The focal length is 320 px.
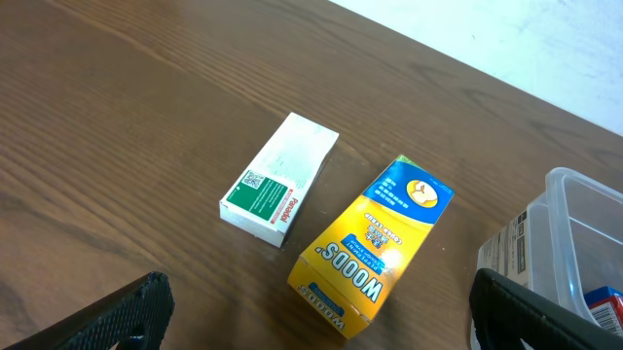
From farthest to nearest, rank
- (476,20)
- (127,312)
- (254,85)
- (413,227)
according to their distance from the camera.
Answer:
(476,20) > (254,85) > (413,227) > (127,312)

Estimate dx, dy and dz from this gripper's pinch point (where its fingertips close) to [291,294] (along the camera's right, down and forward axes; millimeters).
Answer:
(-15, 48, 123)

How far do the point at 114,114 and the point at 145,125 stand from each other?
3.0 centimetres

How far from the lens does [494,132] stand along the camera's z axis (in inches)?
16.60

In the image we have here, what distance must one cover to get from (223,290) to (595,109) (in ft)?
2.06

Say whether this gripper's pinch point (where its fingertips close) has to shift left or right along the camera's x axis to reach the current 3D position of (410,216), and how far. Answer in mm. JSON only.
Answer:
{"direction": "right", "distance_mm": 72}

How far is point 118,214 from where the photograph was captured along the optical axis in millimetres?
222

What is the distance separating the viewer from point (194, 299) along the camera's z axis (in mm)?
201

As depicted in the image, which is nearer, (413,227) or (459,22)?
(413,227)

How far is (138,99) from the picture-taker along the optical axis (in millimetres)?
295

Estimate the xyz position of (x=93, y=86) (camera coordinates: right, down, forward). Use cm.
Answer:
(-20.5, -8.4, 29.1)

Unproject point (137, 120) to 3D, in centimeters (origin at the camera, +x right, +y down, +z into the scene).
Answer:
(-15.7, -5.0, 27.9)

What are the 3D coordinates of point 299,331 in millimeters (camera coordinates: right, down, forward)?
(-10, 101, 205)

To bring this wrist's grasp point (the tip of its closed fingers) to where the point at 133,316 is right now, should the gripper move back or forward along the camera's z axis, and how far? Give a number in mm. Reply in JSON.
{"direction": "back", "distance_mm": 18}

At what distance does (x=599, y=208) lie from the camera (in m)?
0.21

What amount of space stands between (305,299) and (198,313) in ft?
0.23

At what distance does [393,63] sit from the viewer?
0.47m

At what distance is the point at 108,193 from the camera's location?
22.9 centimetres

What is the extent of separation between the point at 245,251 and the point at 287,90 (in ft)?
0.67

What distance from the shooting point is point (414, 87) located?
1.451 ft

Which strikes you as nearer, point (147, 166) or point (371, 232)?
point (371, 232)

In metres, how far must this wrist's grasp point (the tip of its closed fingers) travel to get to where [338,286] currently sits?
0.10

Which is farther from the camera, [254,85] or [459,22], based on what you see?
[459,22]

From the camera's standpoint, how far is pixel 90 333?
6.3 cm

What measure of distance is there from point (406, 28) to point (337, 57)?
186mm

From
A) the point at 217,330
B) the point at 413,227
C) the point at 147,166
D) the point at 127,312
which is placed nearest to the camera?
the point at 127,312

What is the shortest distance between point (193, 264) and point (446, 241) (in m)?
0.21
